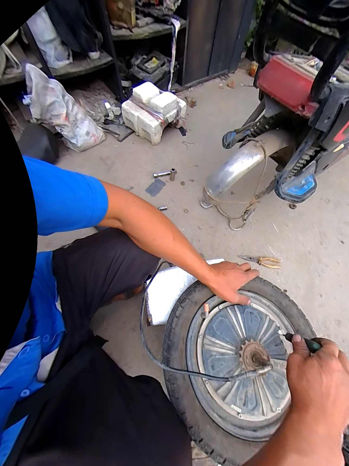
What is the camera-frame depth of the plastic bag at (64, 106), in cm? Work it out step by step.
Opposite edges: (25, 64), (98, 144)
Actual span across the line of sight: about 59.4 cm
Span in pixels = sqrt((98 - 25)^2 + (144 - 64)^2) = 108 px
Focal length: about 160 px
Depth = focal length * actual span / span in pixels = 160 * 59.4 / 108 = 88.0 cm
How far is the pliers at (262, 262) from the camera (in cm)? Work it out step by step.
Opposite edges: (238, 257), (280, 264)
Actual span across the line of sight: about 21.2 cm
Span in pixels = sqrt((280 - 238)^2 + (264 - 257)^2) = 43 px
Depth = focal length * actual span / span in pixels = 160 * 21.2 / 43 = 78.9 cm
